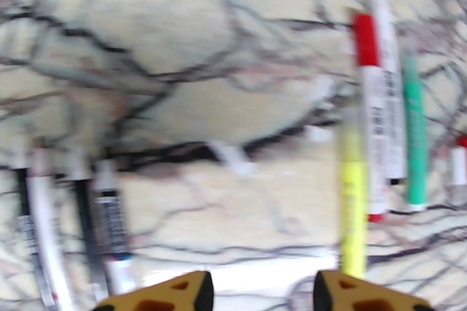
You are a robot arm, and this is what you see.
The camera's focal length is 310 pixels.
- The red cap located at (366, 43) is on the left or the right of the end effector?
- Right for the red cap located at (366, 43).
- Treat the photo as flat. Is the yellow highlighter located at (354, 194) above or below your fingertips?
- In the photo, the yellow highlighter located at (354, 194) is above the fingertips.
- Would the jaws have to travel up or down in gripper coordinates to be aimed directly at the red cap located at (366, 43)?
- In the gripper's own frame, pointing straight at the red cap located at (366, 43) requires the gripper to move up.
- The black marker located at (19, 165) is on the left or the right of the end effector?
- Left for the black marker located at (19, 165).
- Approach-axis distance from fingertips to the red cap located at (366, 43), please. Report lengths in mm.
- Something like 133 millimeters.
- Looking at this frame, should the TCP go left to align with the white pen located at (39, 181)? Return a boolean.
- true
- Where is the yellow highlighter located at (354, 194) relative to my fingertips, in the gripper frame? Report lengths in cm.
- Go 6.7 centimeters to the right, 3.9 centimeters down and 8.6 centimeters forward.
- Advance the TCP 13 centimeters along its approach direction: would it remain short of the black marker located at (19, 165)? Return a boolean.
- false
